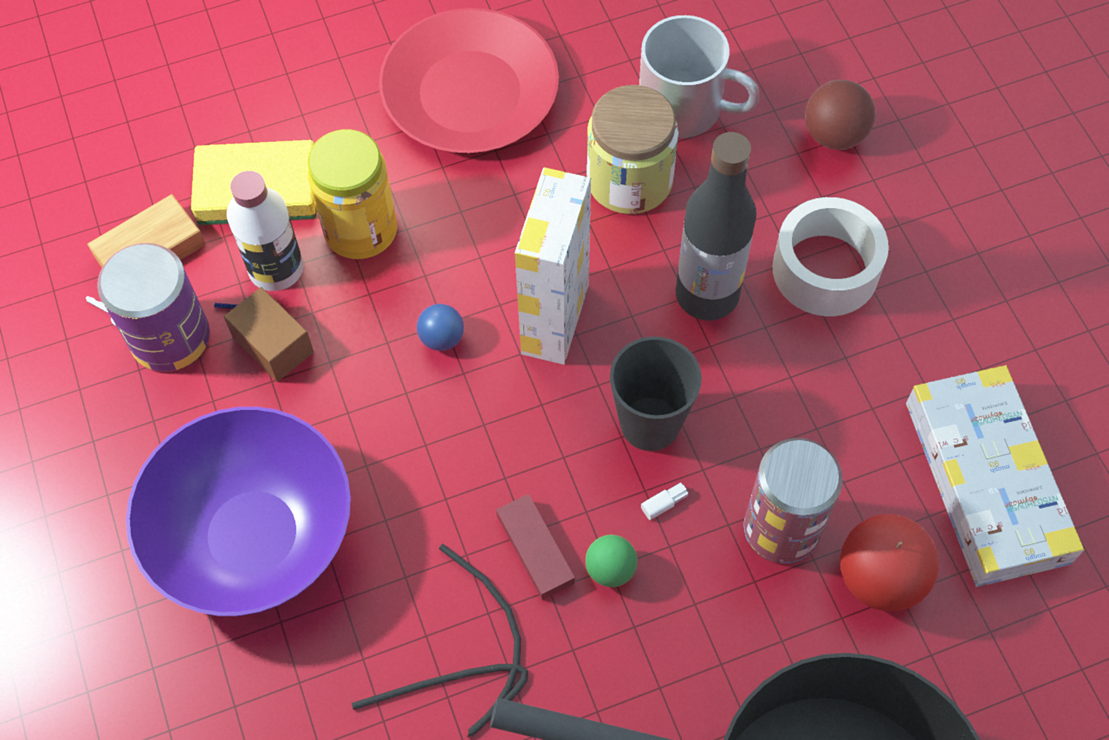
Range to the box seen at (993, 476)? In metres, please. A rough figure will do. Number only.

1.3

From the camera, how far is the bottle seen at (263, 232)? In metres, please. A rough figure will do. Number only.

1.3

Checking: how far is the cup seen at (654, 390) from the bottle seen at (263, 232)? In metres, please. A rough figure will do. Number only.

0.4

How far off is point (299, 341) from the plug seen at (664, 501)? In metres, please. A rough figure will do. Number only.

0.4

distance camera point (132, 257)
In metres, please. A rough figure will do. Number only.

1.3

